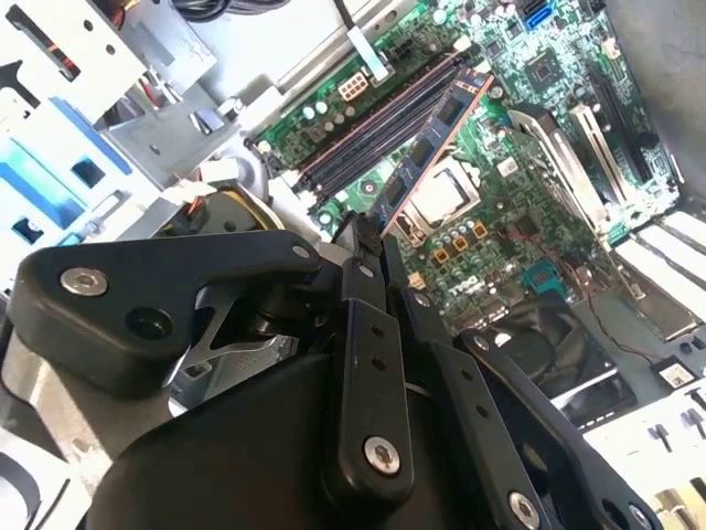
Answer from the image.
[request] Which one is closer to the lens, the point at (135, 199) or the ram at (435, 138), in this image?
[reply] The ram at (435, 138)
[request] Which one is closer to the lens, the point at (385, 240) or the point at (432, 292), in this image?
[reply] The point at (385, 240)
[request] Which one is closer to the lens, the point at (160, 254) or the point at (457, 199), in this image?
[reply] The point at (160, 254)
